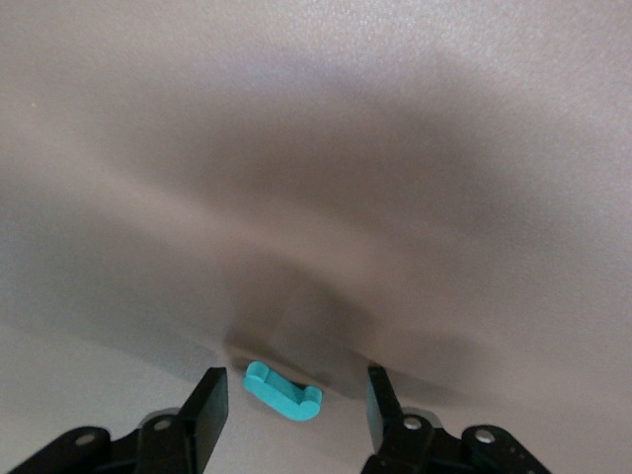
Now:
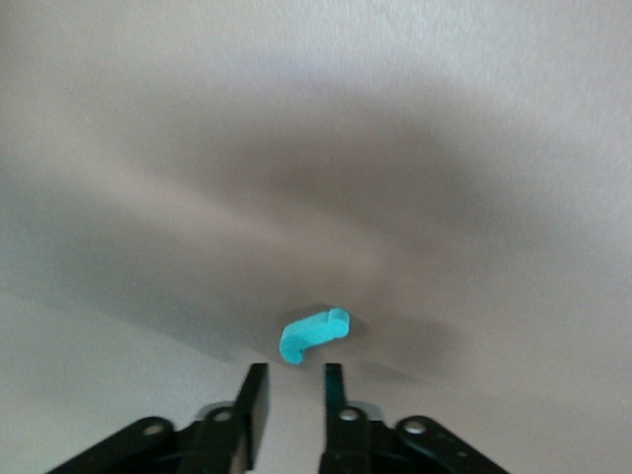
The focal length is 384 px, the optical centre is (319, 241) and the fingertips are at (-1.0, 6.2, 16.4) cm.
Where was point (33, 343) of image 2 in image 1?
out of view
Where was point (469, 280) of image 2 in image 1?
[468, 284]
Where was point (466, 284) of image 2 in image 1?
[465, 288]
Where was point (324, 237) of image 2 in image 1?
[308, 238]
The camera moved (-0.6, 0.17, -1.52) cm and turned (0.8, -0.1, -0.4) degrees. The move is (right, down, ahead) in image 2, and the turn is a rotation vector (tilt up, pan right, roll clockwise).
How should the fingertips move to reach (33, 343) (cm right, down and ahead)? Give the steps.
In image 1: out of view, so can't triangulate
Depth by eye: about 18.7 cm
Right of the camera: about -14.1 cm
Down from the camera: about 5.0 cm
Offset = (right, down, depth) - fingertips = (-14.1, 5.0, 18.7) - (-1.0, 6.2, 16.4) = (-13.1, -1.2, 2.3) cm
Is that point where the fingertips would close? no
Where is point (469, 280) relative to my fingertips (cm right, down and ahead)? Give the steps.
In image 1: (468, 284)
Lens distortion: small, but the parallax is too slight for a reliable depth
Depth by eye: about 14.6 cm
Right of the camera = (x - centre x) * depth / focal length = (469 - 319) * 14.6 / 384 = 5.7 cm
Down from the camera = (y - centre y) * depth / focal length = (280 - 241) * 14.6 / 384 = 1.5 cm
Offset = (right, down, depth) - fingertips = (5.7, 1.5, 14.6) - (-1.0, 6.2, 16.4) = (6.7, -4.7, -1.8) cm
Is that point where the fingertips would close? no
